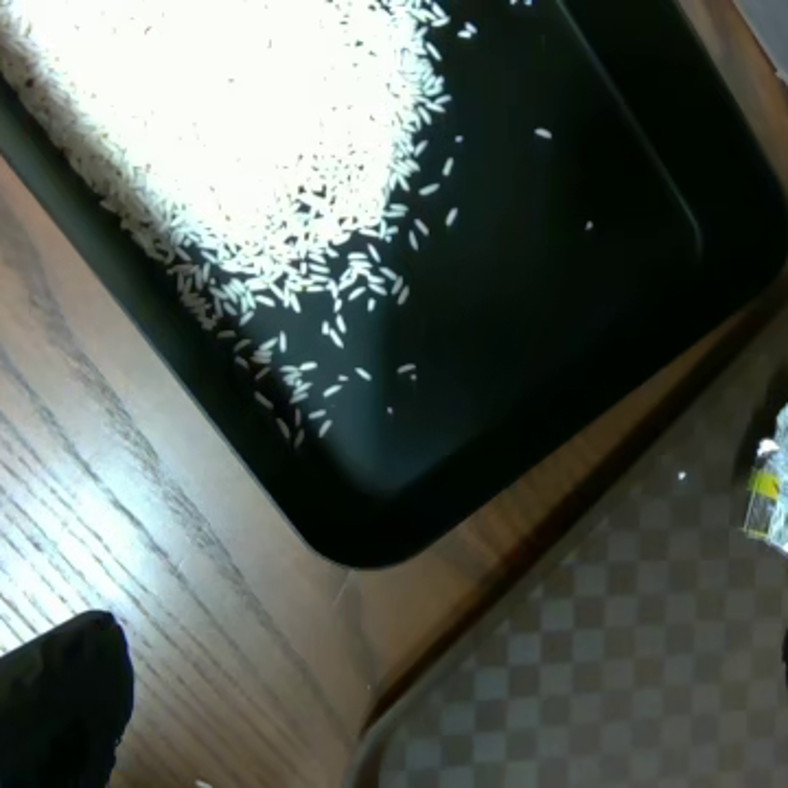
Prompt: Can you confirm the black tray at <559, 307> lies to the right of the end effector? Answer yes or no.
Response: Yes.

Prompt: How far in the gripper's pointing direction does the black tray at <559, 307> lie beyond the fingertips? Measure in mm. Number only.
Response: 172

